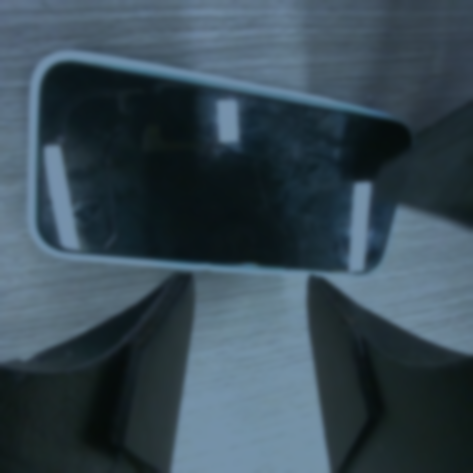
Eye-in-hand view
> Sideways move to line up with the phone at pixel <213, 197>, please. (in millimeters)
15 to the left
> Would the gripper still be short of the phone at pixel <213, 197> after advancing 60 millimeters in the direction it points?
No
